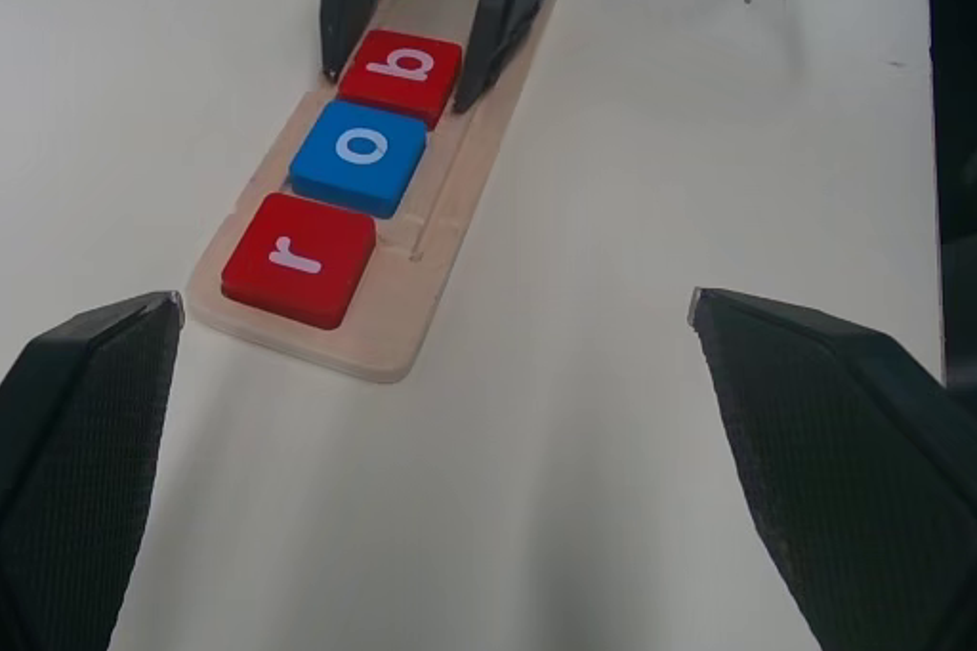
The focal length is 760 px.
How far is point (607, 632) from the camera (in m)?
0.142
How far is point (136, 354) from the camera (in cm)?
8.8
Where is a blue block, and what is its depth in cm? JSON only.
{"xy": [359, 157], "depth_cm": 20.2}
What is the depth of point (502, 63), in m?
0.232
